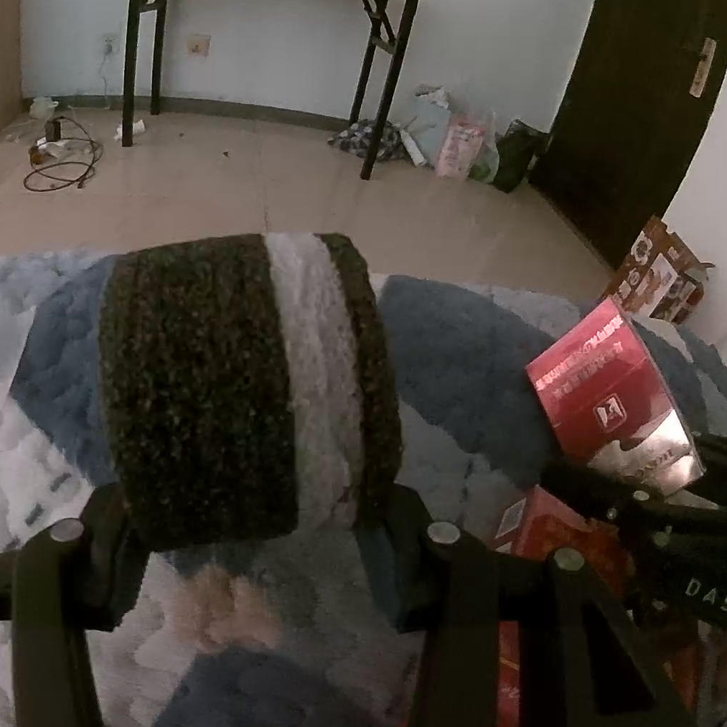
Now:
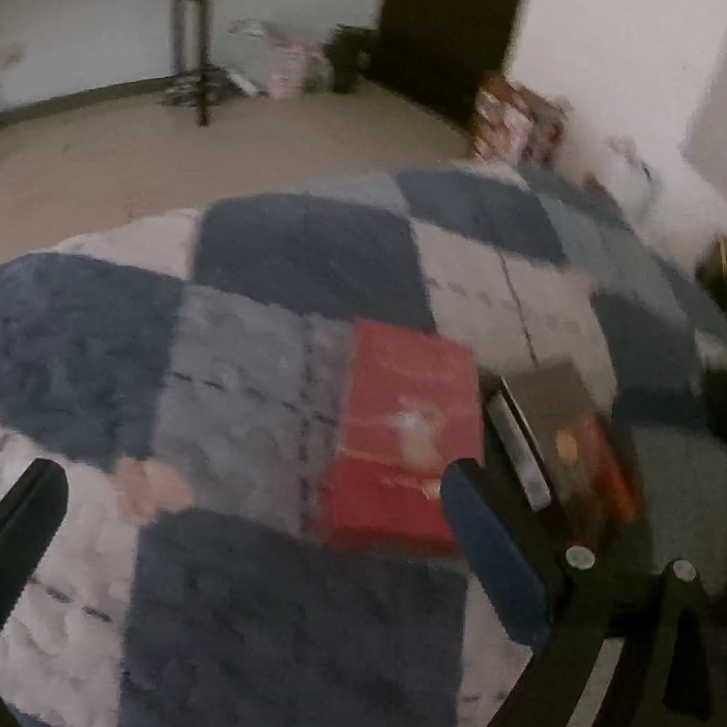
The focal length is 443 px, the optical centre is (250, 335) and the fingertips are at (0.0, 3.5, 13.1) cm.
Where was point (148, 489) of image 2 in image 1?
[228, 613]
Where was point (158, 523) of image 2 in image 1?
[224, 657]
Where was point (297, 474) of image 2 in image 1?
[408, 649]
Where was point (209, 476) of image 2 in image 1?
[309, 622]
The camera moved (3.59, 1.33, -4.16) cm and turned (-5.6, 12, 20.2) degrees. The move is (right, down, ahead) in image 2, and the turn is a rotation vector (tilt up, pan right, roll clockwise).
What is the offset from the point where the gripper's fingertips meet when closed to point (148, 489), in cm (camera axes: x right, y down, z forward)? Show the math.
In image 1: (228, 613)
Lens distortion: too large to triangulate
Estimated depth ≈ 16.0 cm
Right of the camera ≈ -4.0 cm
Down from the camera ≈ 5.9 cm
Offset = (right, down, depth) - fingertips = (-4.0, 5.9, 16.0) - (0.0, 3.5, 13.1) = (-4.0, 2.4, 2.9) cm
Would the fingertips close on that exact spot? no
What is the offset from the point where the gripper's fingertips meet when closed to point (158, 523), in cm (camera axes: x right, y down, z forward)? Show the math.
In image 1: (224, 657)
Lens distortion: too large to triangulate
Estimated depth ≈ 15.2 cm
Right of the camera ≈ -3.4 cm
Down from the camera ≈ 7.0 cm
Offset = (right, down, depth) - fingertips = (-3.4, 7.0, 15.2) - (0.0, 3.5, 13.1) = (-3.4, 3.5, 2.1) cm
Would the fingertips close on that exact spot? no
